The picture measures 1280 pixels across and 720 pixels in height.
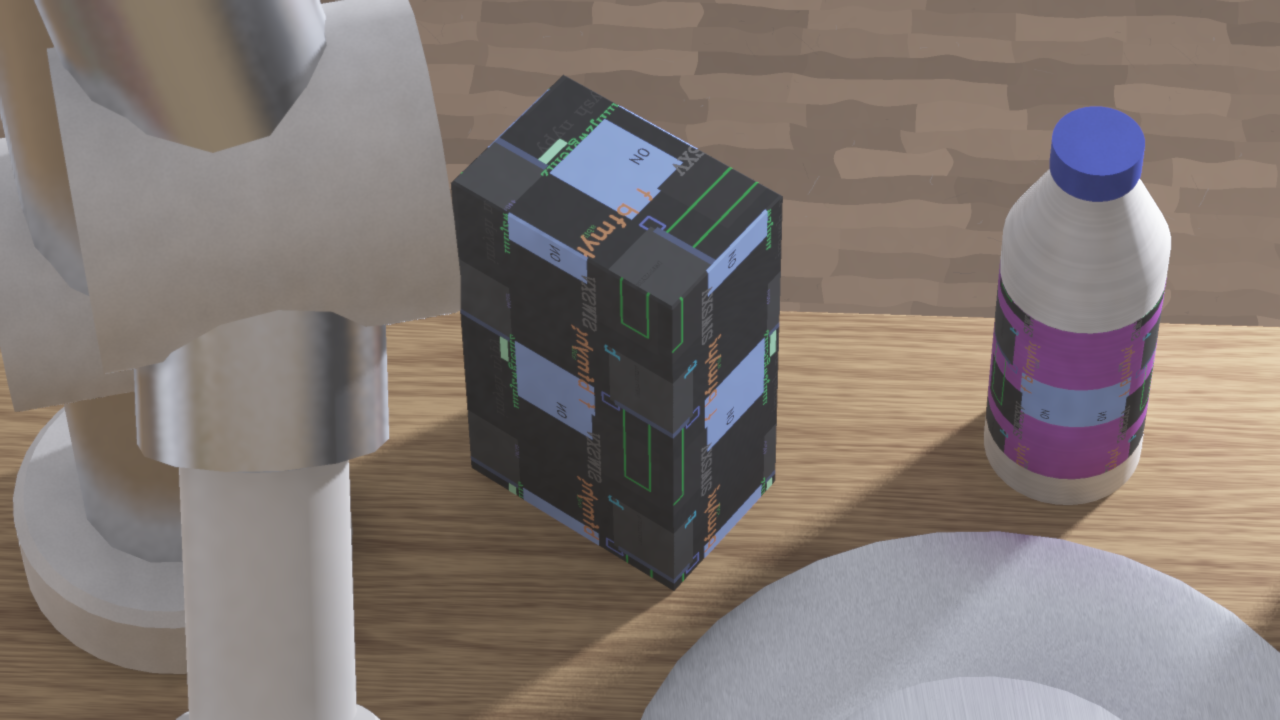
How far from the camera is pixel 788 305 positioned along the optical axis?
8.247 feet

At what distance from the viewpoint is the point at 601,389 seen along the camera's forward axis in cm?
129.6

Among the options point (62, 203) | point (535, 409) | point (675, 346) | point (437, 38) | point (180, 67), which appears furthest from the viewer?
point (437, 38)

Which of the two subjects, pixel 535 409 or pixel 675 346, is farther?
pixel 535 409

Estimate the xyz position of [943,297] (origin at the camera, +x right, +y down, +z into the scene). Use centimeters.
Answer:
(19.4, -4.0, 251.7)

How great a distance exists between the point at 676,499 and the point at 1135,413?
0.165 meters

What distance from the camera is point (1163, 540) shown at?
1.367 metres

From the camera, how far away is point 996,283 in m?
2.523

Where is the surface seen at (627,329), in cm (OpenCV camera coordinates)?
(-0.4, -1.0, 126.1)

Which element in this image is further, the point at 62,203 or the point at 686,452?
the point at 686,452

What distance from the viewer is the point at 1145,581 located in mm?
1338

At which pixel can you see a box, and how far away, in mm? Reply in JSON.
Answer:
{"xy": [620, 328], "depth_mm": 1263}

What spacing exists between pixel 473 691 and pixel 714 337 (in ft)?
0.507

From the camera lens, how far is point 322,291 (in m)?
1.008

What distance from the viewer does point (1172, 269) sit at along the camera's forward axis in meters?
2.529

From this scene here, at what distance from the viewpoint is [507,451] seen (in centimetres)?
136.5

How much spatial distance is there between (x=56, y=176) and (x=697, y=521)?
11.79 inches

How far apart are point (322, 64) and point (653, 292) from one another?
257mm
